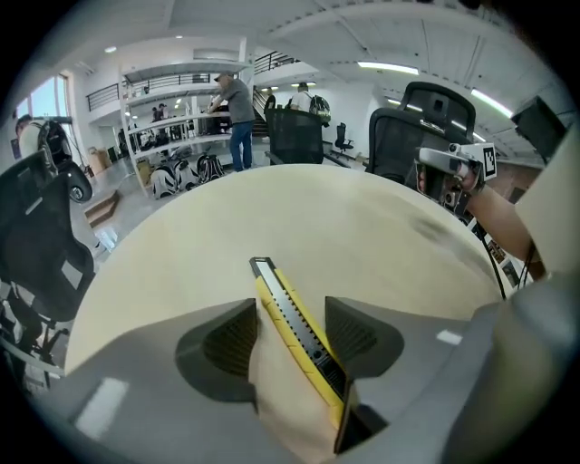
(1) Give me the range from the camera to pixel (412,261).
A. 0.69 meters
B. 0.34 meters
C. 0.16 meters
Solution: C
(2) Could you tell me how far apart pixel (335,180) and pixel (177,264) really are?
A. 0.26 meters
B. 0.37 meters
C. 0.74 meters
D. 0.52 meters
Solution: B
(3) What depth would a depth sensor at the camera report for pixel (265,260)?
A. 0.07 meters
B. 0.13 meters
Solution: B
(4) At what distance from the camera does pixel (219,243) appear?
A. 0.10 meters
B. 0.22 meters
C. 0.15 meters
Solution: C
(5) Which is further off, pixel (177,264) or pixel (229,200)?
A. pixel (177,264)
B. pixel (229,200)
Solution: B
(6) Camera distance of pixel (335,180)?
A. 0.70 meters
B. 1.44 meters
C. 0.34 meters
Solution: C
